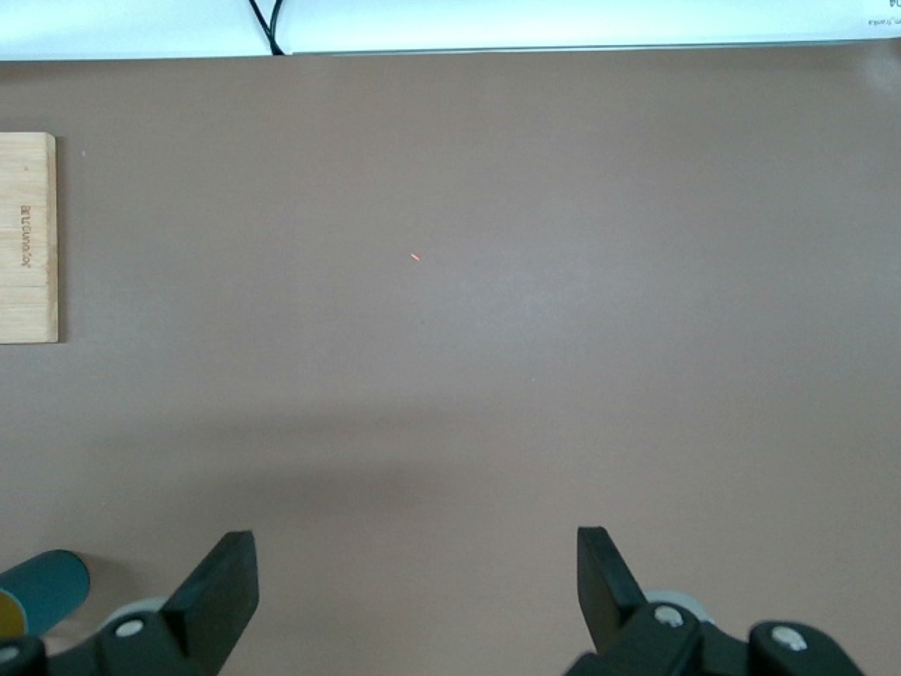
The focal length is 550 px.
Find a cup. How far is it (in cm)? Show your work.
Pixel: (35, 592)
Endpoints: (40, 554), (47, 631)
Apparent span = √((47 − 40)² + (631 − 554)²) = 77 px
Real span ≈ 8.1 cm
Distance = focal length × real span ÷ apparent span = 550 × 8.1 ÷ 77 = 57.9 cm
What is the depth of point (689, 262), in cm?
63.0
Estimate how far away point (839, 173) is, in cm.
63.1
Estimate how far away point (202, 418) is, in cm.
62.4
